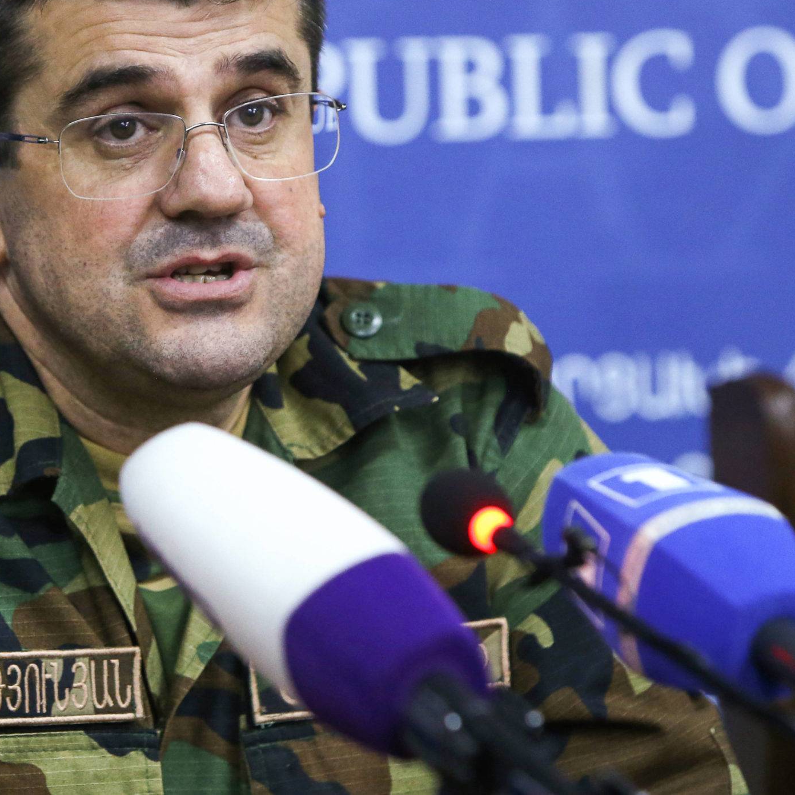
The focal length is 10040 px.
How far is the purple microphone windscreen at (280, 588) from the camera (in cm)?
370.8
